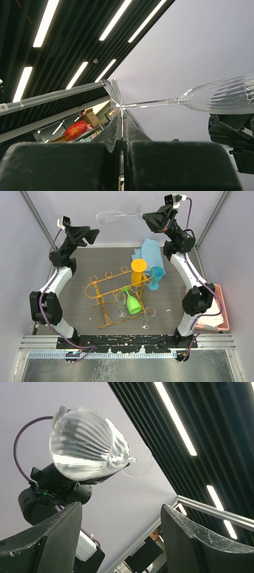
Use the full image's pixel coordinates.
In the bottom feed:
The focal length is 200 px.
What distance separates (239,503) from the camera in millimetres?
2700

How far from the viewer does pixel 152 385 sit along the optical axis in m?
2.631

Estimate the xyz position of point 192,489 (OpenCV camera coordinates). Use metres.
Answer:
(1.126, 0.214, 3.478)

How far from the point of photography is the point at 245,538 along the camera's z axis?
9.895 feet

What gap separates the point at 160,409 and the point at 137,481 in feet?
6.648

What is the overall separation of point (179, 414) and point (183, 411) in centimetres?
6.2

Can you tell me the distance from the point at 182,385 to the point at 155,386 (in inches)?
13.45

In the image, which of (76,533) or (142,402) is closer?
(76,533)

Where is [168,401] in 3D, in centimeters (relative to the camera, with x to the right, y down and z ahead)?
(51.0, -92.5, 251.4)

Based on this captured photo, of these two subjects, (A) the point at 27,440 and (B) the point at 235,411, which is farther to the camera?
(B) the point at 235,411

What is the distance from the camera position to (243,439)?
2102 mm

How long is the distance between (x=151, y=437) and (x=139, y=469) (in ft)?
8.166

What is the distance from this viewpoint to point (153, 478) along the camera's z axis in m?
1.036

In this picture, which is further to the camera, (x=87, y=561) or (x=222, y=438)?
(x=222, y=438)

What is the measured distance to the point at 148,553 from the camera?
3.793 ft

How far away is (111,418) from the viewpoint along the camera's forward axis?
35.23 inches

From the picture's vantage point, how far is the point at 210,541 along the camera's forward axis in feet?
0.259
